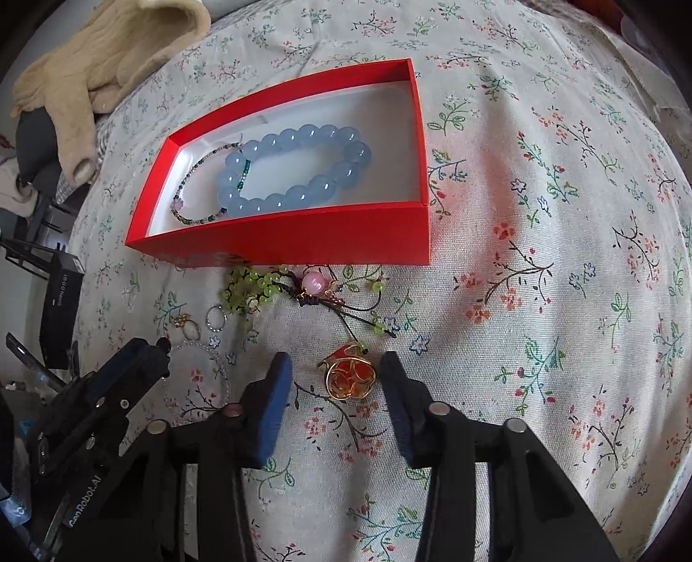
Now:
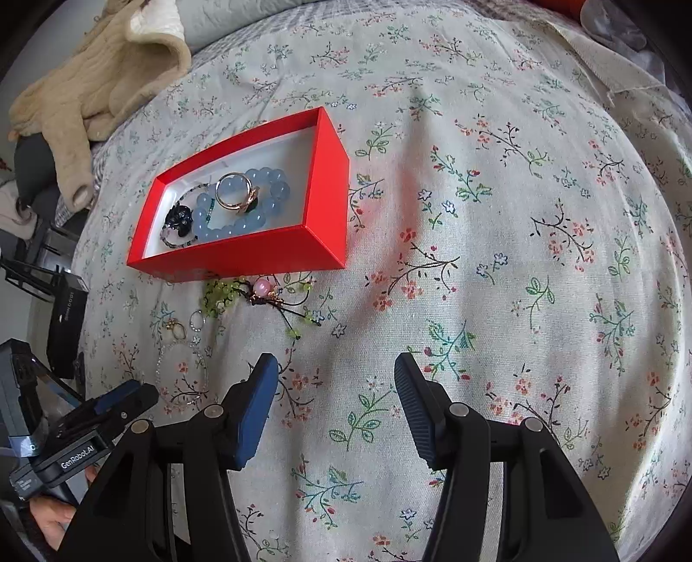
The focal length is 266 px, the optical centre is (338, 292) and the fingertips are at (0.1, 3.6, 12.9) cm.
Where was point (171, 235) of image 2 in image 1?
[186, 207]
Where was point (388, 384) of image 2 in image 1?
[477, 411]
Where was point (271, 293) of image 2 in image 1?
[327, 291]
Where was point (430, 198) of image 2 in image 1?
[525, 190]
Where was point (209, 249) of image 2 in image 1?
[243, 226]
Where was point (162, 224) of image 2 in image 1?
[174, 193]
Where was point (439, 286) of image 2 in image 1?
[536, 296]
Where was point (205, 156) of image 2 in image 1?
[236, 110]
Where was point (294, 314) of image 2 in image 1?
[358, 321]
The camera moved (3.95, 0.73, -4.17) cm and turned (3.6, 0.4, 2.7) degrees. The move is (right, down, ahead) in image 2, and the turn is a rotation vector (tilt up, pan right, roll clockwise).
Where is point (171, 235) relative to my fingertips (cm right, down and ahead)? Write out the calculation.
Same point in image 1: (186, 207)
Lens distortion: too large to triangulate
Estimated depth ~ 18.8 cm
Right of the camera ~ -14.0 cm
Down from the camera ~ -4.8 cm
Offset = (right, down, depth) - fingertips = (-14.0, -4.8, 18.8) - (0.1, 3.6, 12.9) = (-14.1, -8.4, 5.9) cm
Between the fingers? no
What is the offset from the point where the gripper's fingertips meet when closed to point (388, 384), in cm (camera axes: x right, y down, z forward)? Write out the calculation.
Same point in image 1: (477, 411)
Lens distortion: too large to triangulate
Estimated depth ~ 14.2 cm
Right of the camera ~ 2.8 cm
Down from the camera ~ 5.2 cm
Offset = (right, down, depth) - fingertips = (2.8, 5.2, 14.2) - (0.1, 3.6, 12.9) = (2.7, 1.6, 1.3) cm
Between the fingers? no
